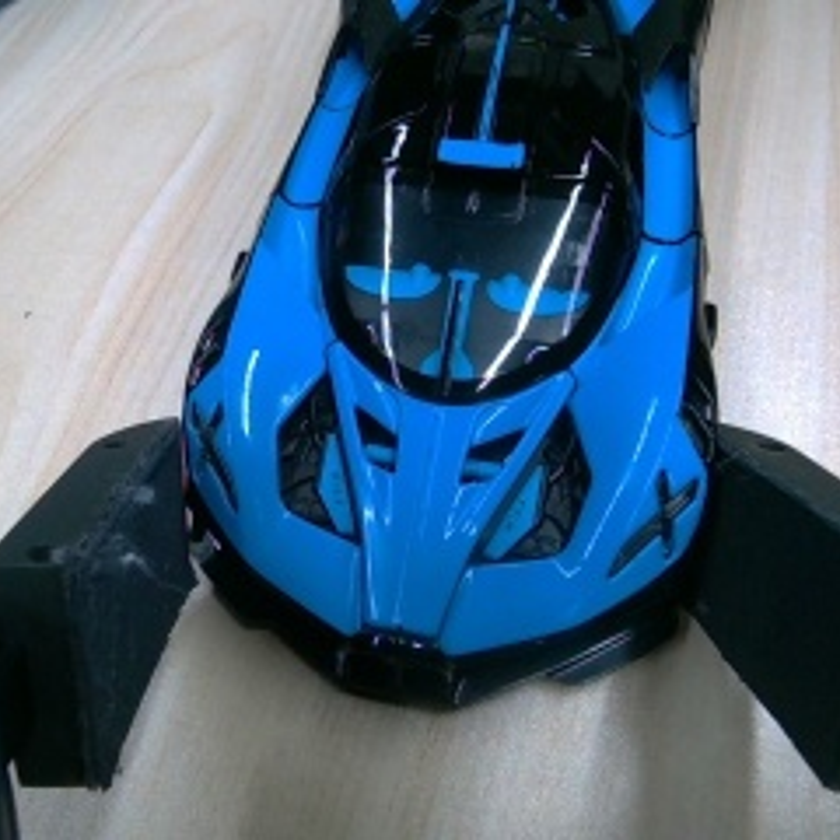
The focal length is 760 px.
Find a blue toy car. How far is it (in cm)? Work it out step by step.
Pixel: (449, 397)
Edge pixels: (197, 353), (708, 353)
Size in pixels = 708 - 197 = 511 px
Physical size ≈ 6.0 cm
Distance = focal length * physical size / size in pixels = 760 * 6.0 / 511 = 8.9 cm
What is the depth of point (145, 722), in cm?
10.1
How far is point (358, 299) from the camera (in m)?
0.09
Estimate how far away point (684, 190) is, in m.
0.09
